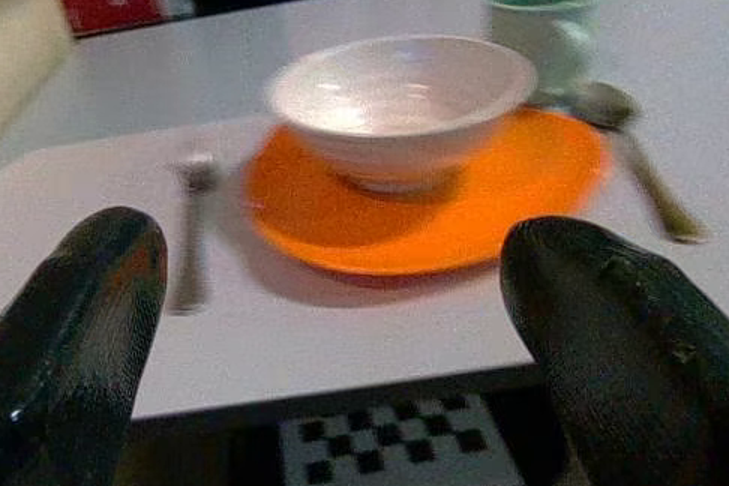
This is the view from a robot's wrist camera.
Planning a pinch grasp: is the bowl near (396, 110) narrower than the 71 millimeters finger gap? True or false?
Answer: false
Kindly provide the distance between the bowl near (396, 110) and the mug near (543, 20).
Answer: about 119 millimeters
